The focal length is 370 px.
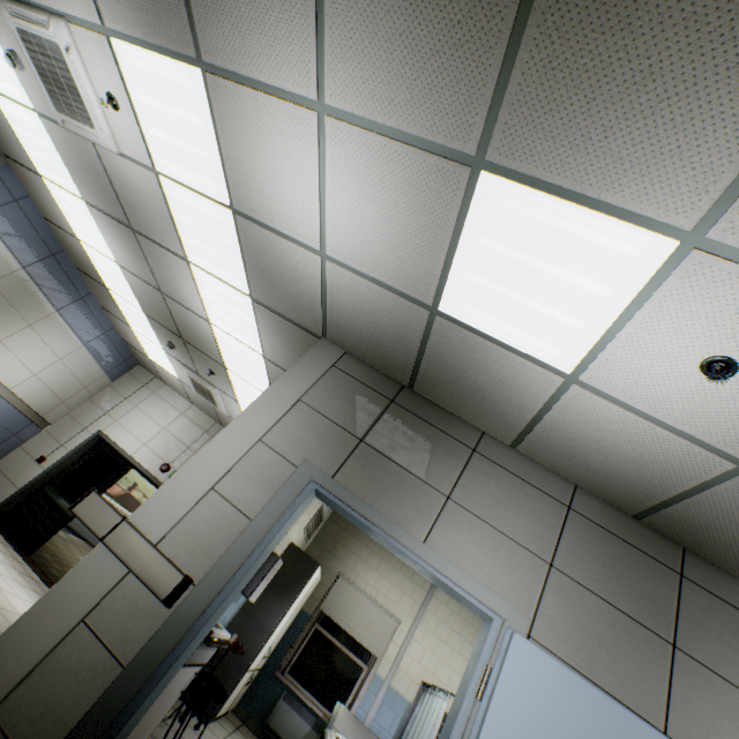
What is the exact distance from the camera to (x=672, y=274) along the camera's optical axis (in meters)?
1.69

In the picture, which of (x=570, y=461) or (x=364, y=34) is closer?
(x=364, y=34)

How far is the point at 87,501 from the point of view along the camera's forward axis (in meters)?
2.55

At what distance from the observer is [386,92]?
6.22ft

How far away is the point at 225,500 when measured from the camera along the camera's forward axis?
268cm

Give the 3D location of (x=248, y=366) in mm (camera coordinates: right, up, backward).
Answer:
(-1728, 41, -5293)

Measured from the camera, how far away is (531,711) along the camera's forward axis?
2021mm

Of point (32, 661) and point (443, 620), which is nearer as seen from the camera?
point (32, 661)

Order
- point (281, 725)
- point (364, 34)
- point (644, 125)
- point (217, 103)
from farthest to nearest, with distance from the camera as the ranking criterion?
point (281, 725) > point (217, 103) > point (364, 34) > point (644, 125)

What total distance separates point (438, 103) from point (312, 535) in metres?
6.96

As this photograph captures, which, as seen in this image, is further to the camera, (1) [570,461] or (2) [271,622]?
(2) [271,622]

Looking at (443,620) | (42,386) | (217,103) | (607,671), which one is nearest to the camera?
(607,671)

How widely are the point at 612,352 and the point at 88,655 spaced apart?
3434 mm

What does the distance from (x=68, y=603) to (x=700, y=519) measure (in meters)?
4.06

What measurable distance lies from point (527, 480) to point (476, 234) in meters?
1.99

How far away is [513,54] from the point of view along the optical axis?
1532mm

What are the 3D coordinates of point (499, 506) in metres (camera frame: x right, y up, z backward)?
(0.99, -1.05, -2.83)

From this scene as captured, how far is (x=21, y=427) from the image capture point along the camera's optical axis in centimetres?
767

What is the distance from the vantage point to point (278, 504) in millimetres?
2672

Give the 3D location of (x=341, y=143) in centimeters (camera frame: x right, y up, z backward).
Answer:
(-17, 136, -222)

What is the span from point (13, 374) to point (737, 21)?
9.96m

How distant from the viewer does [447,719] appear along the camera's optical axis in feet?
7.13

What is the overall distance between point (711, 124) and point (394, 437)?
252 centimetres
